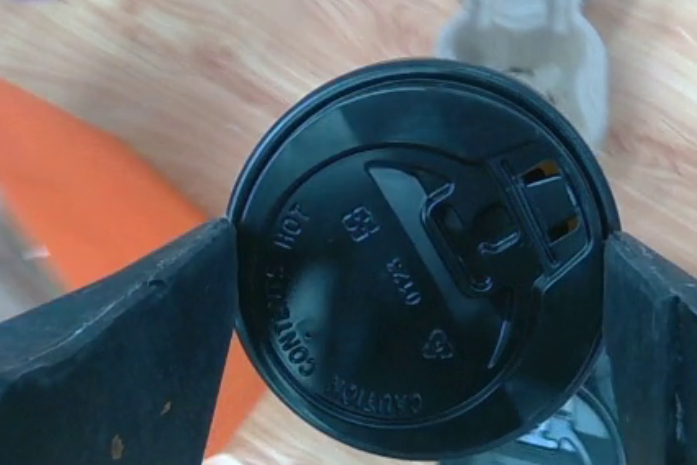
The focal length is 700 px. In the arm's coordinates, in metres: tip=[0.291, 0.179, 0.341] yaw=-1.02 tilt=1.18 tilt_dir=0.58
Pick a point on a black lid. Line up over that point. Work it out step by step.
Black lid: pixel (422, 257)
Going straight down, the gripper lands at: (418, 238)
Gap right in the image ≈ 0.001 m
Gap up in the image ≈ -0.006 m
Image right, in the arm's axes = (cos(yaw), sin(yaw)) = (cos(-1.02), sin(-1.02)) = (0.523, -0.852)
Image up, in the arm's axes = (-sin(yaw), cos(yaw)) = (0.852, 0.523)
Move = gap right × image right + gap up × image up = 0.001 × (0.523, -0.852) + (-0.006) × (0.852, 0.523) = (-0.005, -0.004) m
Target = tip + move = (0.291, 0.179) + (-0.005, -0.004) = (0.286, 0.175) m
Length of the move = √((-0.005)² + (-0.004)²) = 0.006 m
Lined up already (within 0.02 m)? 0.006 < 0.02, so yes
